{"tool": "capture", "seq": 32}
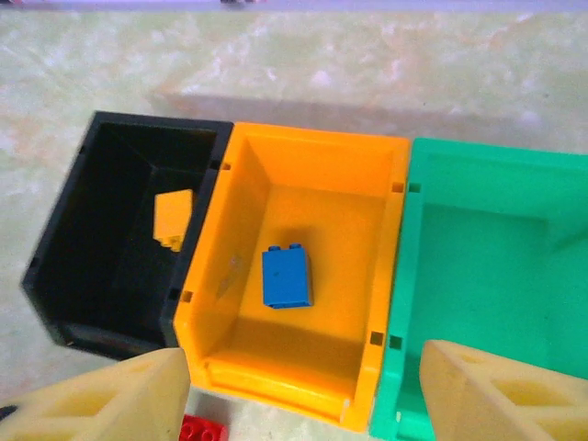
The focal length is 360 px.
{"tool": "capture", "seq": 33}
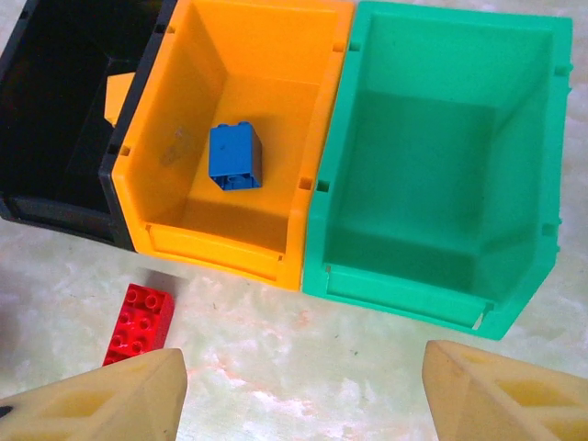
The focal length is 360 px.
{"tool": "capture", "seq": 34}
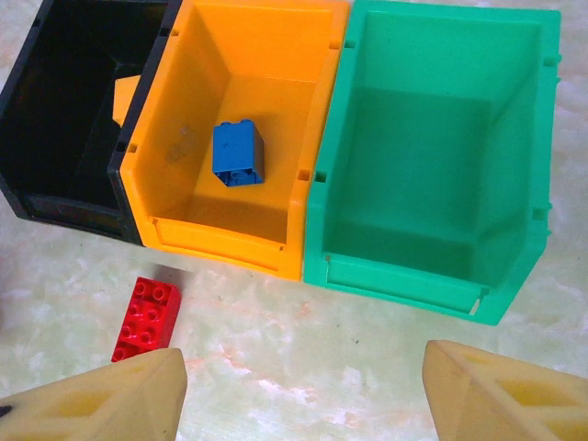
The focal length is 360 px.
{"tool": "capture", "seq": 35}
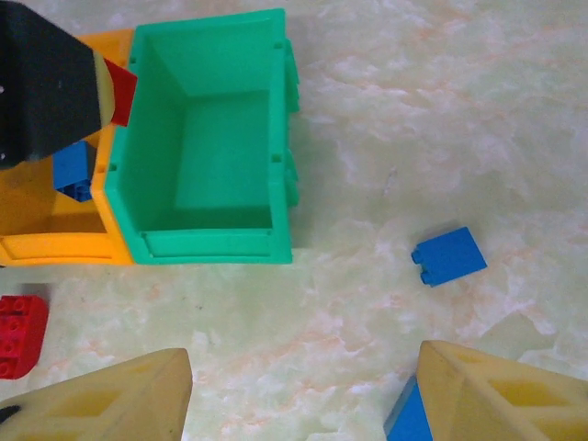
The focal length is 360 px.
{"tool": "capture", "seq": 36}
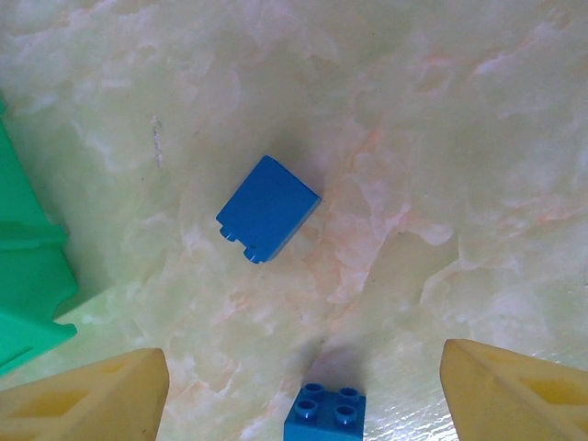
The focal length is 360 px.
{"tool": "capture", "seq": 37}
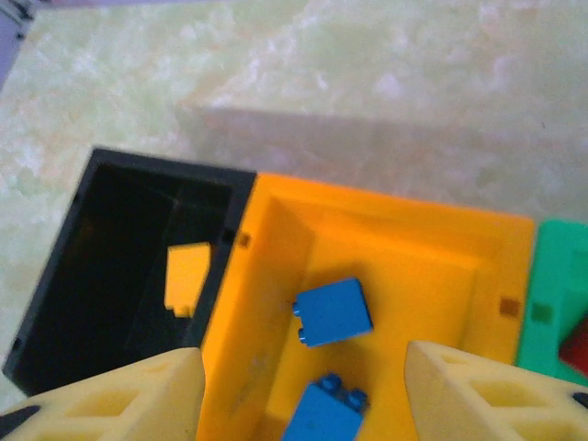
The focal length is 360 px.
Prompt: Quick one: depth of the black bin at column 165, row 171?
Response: 0.198 metres

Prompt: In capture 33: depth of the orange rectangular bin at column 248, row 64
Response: 0.290 metres

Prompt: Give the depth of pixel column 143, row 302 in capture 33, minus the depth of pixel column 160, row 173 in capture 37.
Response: 0.057 metres

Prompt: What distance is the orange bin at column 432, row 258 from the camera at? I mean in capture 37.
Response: 0.207 metres

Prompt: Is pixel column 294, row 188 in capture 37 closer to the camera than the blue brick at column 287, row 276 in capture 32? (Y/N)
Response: Y

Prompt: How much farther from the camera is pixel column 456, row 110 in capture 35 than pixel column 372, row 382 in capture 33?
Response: 0.062 metres

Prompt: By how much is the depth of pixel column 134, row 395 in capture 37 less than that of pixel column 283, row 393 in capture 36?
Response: 0.107 metres

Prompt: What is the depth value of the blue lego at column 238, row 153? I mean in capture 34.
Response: 0.263 metres

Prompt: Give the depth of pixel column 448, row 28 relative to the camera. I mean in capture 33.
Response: 0.211 metres

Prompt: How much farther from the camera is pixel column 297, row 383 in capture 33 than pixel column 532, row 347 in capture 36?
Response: 0.094 metres

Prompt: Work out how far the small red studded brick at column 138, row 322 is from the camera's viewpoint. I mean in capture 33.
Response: 0.248 metres

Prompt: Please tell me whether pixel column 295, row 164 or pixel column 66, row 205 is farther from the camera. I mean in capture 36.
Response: Pixel column 66, row 205

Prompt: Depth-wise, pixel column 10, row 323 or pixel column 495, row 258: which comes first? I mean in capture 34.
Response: Pixel column 495, row 258

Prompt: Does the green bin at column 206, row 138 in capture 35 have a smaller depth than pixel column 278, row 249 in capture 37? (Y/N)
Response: N

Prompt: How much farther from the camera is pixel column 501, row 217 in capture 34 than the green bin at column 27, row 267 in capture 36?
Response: 0.038 metres

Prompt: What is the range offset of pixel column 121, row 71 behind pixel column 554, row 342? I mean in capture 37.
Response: 0.238 metres

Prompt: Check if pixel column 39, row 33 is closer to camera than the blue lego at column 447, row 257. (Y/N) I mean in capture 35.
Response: Y

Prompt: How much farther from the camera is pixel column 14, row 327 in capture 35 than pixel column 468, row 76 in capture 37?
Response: 0.047 metres

